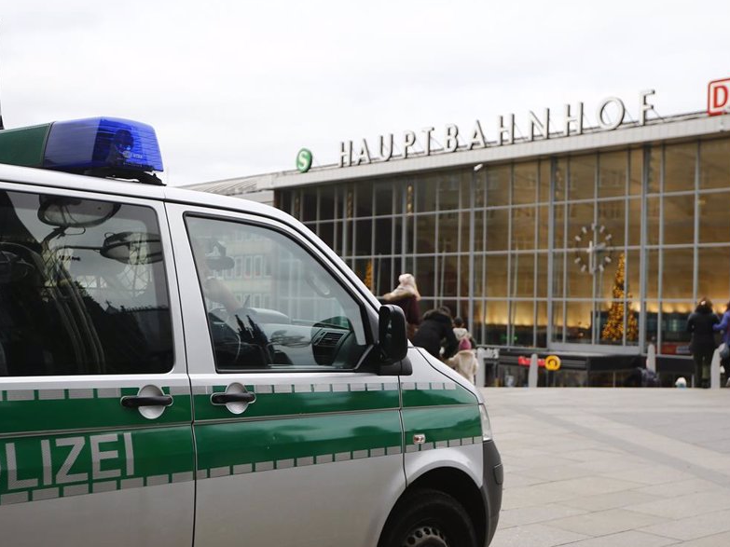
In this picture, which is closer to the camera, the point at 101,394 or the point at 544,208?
the point at 101,394

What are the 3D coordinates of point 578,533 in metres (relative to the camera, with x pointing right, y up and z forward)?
(1.42, -1.73, 6.77)

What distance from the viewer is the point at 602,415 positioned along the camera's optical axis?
13785mm

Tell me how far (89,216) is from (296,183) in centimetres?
4372

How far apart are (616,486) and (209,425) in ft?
18.2

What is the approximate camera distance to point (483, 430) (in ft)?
16.4

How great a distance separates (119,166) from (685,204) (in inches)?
1263

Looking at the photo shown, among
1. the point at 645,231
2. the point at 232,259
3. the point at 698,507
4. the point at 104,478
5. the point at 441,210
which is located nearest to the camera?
the point at 104,478

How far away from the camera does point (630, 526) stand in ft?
23.0

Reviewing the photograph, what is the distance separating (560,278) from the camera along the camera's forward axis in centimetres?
3737

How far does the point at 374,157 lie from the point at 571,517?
3714cm

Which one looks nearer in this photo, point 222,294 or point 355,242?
point 222,294

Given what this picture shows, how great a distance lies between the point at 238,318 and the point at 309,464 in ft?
2.11

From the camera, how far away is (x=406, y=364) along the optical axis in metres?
4.62

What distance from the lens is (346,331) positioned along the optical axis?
447 centimetres

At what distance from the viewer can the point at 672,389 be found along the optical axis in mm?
18226

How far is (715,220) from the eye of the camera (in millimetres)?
32789

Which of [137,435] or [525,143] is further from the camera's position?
[525,143]

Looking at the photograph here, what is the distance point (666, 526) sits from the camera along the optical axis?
7.01m

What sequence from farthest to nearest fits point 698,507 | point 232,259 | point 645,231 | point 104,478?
point 645,231 > point 698,507 > point 232,259 > point 104,478

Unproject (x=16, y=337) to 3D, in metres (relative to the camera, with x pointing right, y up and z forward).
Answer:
(-1.12, -0.21, 3.29)

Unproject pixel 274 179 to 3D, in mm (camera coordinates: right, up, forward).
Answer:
(-4254, 4421, 48557)

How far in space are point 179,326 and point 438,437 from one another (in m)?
1.48
